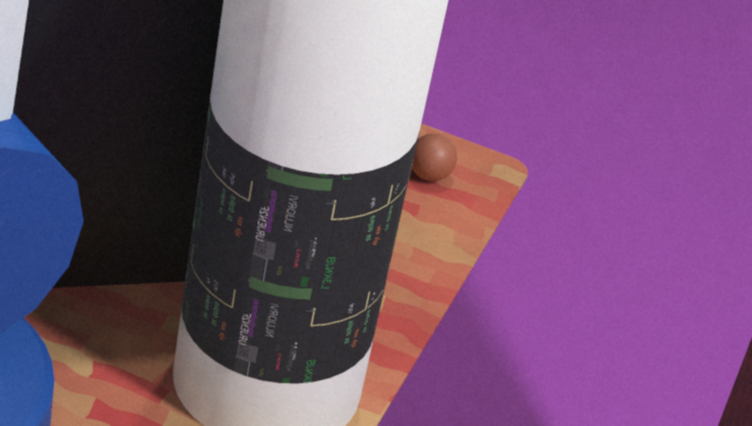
What is the direct line distance between the ball located at (434, 157) and the spot at pixel (278, 220)? Use centimeters. Use a full sentence.
Going straight from the ball located at (434, 157) to the spot at pixel (278, 220) covers 25.1 cm.
What is the direct line distance between the spot at pixel (307, 207) and the spot at pixel (191, 311)? Use centimeters. Use a full sentence.
Going straight from the spot at pixel (307, 207) to the spot at pixel (191, 311) covers 9.7 cm.
What is the direct line distance between the spot at pixel (372, 311) and the spot at pixel (55, 71)? Use centimeters. Use a full sentence.
Going straight from the spot at pixel (372, 311) to the spot at pixel (55, 71) covers 17.4 cm.
What is the direct line distance between the spot at pixel (546, 326) and the spot at pixel (643, 362)? Use centimeters. Use a full sentence.
Going straight from the spot at pixel (546, 326) to the spot at pixel (643, 362) covers 11.5 cm.
Depth of the ball located at (434, 157) from the viewer? Use centimeters. Use a full sentence.
The distance between the camera and the ball located at (434, 157) comes out to 101.0 cm.
Depth of the spot at pixel (55, 71) from the viewer? Use centimeters. Use a full sentence.
The range from the camera to the spot at pixel (55, 71) is 83.0 cm.
Would you say the spot at pixel (643, 362) is behind the spot at pixel (278, 220), depth-wise, from the camera's view?
yep
